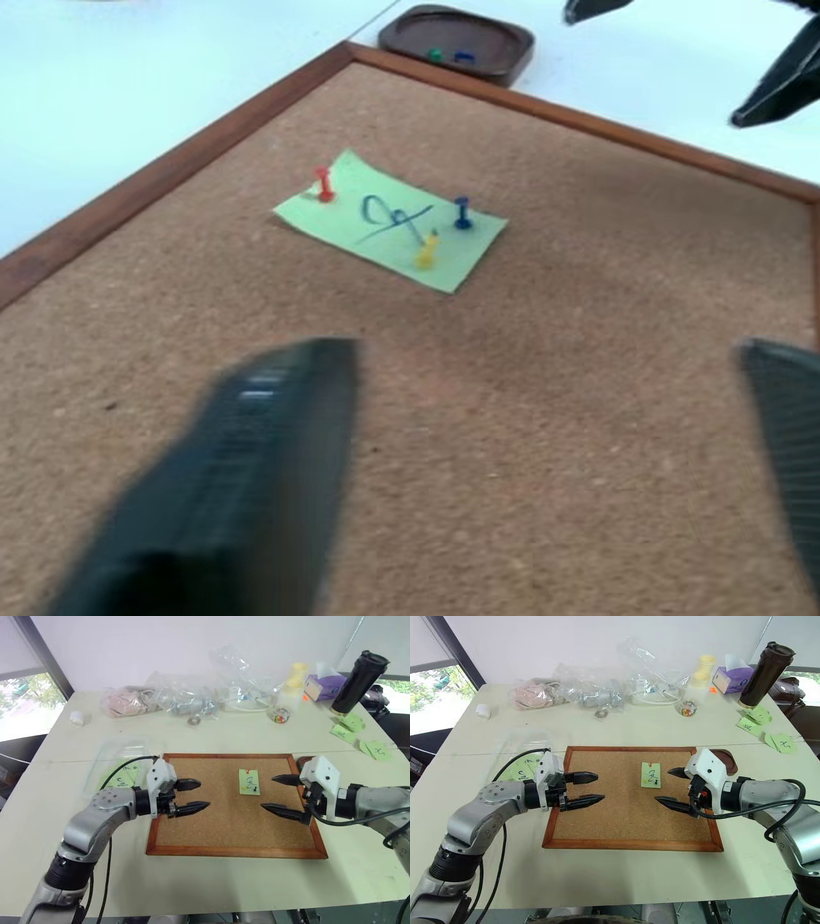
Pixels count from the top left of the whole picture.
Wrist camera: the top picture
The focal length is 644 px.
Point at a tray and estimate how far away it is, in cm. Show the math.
Pixel: (457, 45)
Edge pixels: (393, 21), (529, 62)
Apparent size = sqrt((529 - 393)^2 + (62 - 21)^2) = 142 px
True size: about 9.2 cm
Depth = focal length * true size / apparent size = 644 * 9.2 / 142 = 41.7 cm
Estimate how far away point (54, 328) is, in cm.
20.3
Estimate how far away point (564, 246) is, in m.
0.268
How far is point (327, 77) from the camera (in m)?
0.345
